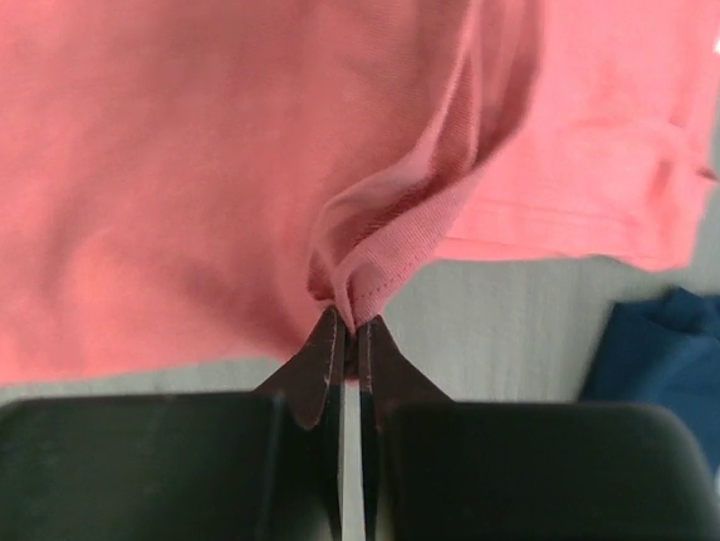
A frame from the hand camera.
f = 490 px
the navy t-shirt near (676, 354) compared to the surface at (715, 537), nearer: The surface at (715, 537).
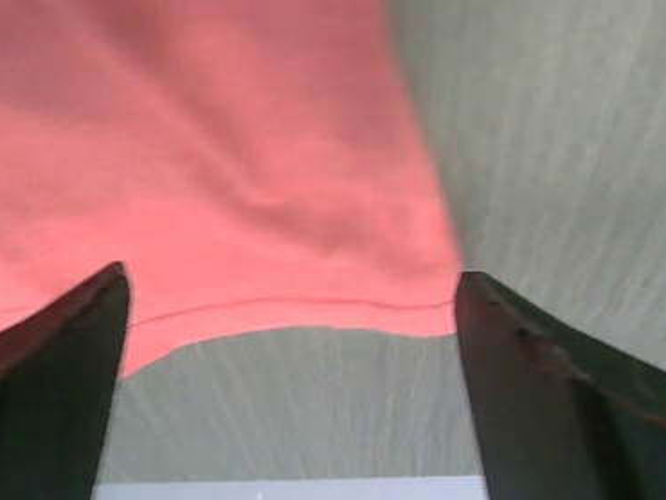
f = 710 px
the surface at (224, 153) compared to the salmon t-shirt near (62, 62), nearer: The salmon t-shirt near (62, 62).
